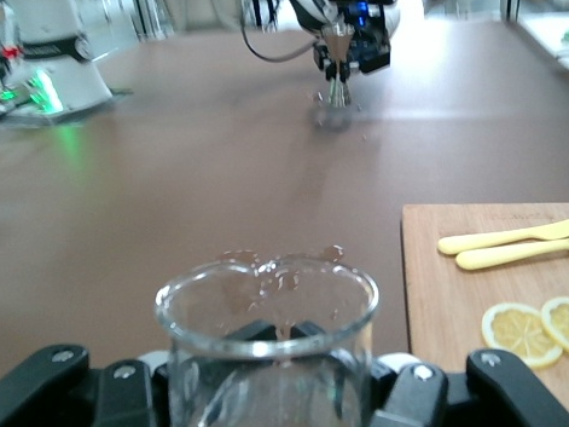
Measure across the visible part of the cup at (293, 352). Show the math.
Actual size ≈ 5.1 cm
Edge pixels: (169, 352), (370, 352)
Size in the image = 370 - 169 = 201 px
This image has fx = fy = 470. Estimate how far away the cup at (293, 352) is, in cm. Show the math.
Depth = focal length * actual size / size in the image = 470 * 5.1 / 201 = 11.9 cm
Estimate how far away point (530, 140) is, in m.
0.669
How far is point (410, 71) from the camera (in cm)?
100.4
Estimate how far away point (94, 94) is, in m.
0.959
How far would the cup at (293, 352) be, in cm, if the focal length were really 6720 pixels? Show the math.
Depth = focal length * actual size / size in the image = 6720 * 5.1 / 201 = 170.5 cm
